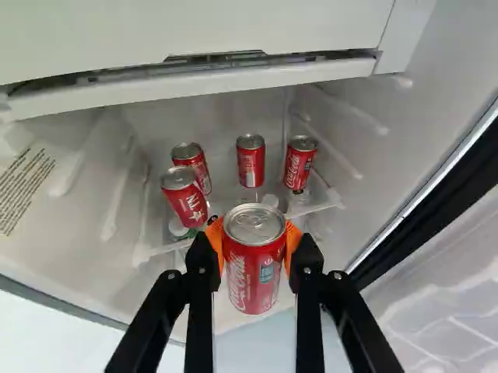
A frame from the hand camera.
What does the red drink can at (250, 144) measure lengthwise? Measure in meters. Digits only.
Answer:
0.116
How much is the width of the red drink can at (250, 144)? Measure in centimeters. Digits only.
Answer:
5.9
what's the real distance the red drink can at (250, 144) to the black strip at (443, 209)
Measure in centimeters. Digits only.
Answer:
31.7
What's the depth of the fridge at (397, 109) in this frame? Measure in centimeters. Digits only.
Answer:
23.4
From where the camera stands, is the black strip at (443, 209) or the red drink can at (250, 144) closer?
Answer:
black strip
